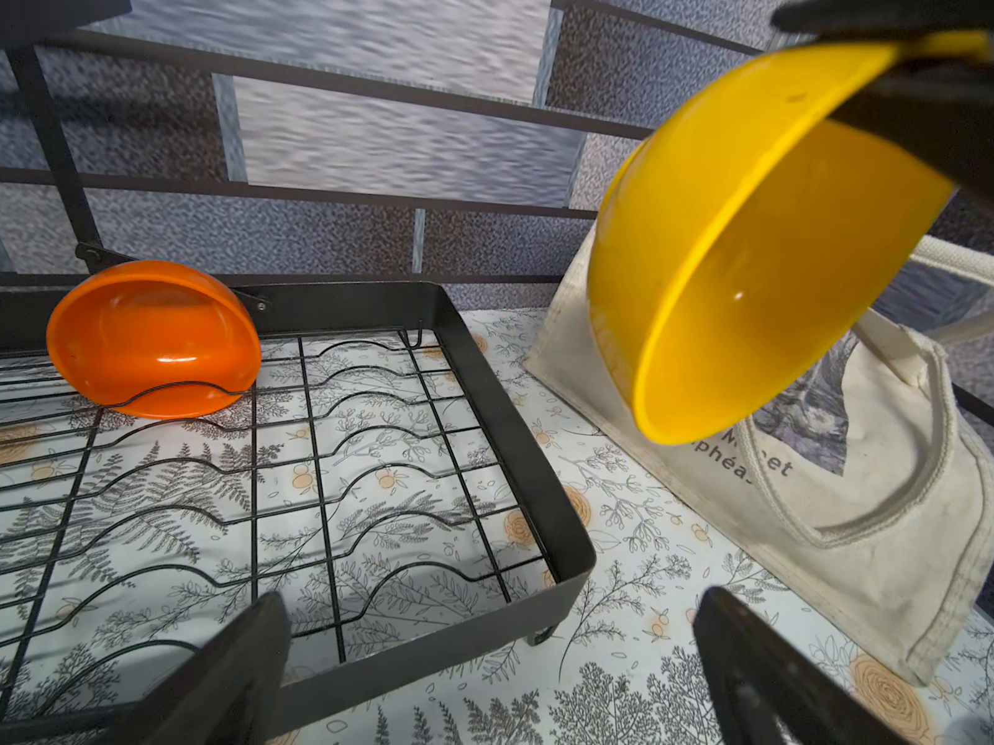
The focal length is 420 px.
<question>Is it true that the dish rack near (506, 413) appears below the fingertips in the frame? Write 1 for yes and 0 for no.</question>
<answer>0</answer>
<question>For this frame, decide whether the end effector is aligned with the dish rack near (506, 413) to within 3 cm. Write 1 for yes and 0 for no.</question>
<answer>0</answer>
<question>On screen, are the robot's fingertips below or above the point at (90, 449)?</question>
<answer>below</answer>
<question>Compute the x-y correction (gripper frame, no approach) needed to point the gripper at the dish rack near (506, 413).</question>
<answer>right 1.3 cm, down 7.2 cm</answer>
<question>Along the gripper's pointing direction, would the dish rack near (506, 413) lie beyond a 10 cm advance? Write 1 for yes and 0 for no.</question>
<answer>1</answer>
